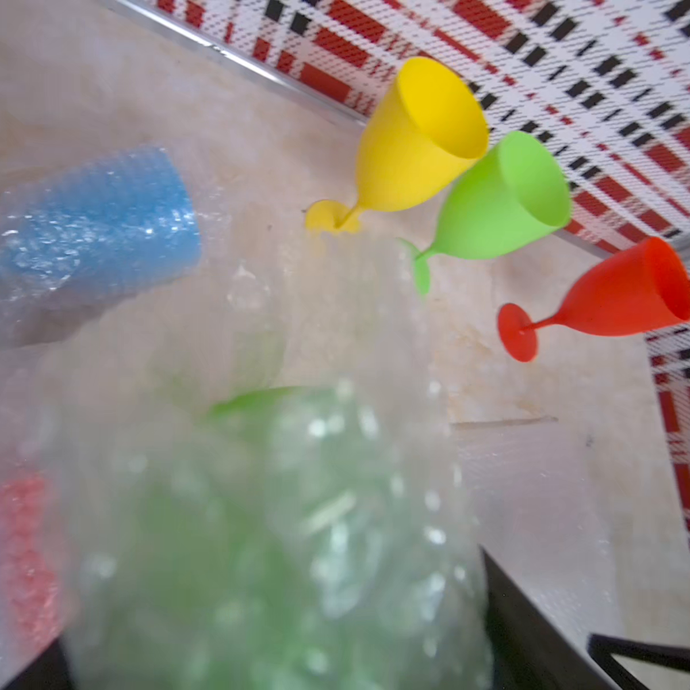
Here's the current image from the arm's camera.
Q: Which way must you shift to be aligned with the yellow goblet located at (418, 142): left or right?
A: right
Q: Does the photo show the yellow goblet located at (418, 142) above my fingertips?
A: yes
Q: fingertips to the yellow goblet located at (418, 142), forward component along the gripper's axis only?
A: 233 millimetres
